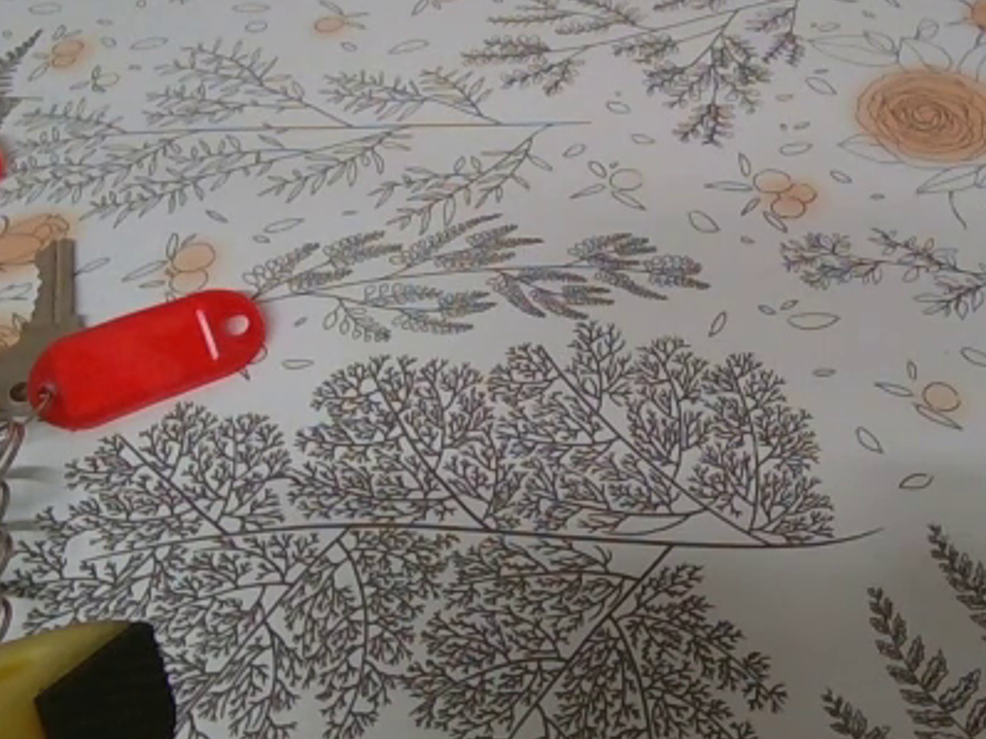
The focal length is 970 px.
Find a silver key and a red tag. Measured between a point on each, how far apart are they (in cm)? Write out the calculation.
Silver key: at (53, 318), depth ~ 21.9 cm
Red tag: at (102, 373), depth ~ 20.1 cm
Difference across the image ~ 2.4 cm
Depth difference = 21.9 - 20.1 = 1.8 cm
Total distance = sqrt(difference across the image**2 + depth difference**2) = sqrt(2.4**2 + 1.8**2) = 3.0 cm
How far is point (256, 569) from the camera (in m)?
0.18
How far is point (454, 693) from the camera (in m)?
0.16
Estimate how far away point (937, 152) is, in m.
0.25
